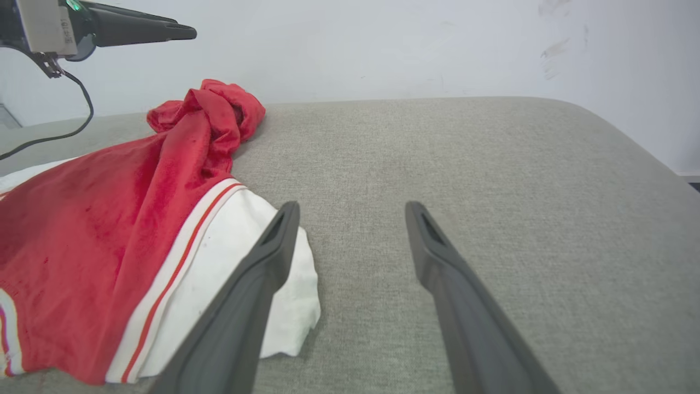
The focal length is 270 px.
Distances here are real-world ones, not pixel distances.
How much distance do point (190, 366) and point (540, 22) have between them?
663 millimetres

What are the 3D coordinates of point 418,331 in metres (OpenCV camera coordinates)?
(0.041, 0.080, 0.155)

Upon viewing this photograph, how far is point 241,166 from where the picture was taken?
27.8cm

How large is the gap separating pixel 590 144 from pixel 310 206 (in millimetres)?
313

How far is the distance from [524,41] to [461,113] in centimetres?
29.4

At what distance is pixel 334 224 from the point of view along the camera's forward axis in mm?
212

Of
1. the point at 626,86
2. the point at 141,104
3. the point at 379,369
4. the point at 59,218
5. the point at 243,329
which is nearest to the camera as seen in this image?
the point at 243,329

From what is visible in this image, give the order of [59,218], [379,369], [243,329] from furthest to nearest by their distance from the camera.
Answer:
[59,218] → [379,369] → [243,329]

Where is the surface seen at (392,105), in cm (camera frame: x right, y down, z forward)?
(6.5, -13.1, 38.7)

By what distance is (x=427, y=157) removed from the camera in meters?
0.271

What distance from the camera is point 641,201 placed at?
0.711ft

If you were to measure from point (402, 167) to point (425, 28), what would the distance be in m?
0.382

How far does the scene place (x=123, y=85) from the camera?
62.7 centimetres

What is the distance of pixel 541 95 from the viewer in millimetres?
547

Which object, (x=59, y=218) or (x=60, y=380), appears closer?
(x=60, y=380)

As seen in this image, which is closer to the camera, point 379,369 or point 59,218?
point 379,369

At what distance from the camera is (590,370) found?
0.439 ft

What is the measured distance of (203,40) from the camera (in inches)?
21.45

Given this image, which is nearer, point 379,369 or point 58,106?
point 379,369

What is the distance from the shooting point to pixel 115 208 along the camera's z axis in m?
0.225

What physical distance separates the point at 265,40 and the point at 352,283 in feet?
1.791

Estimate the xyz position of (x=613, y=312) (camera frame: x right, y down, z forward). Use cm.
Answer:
(16.2, 7.2, 15.3)

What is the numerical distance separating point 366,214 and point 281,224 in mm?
127
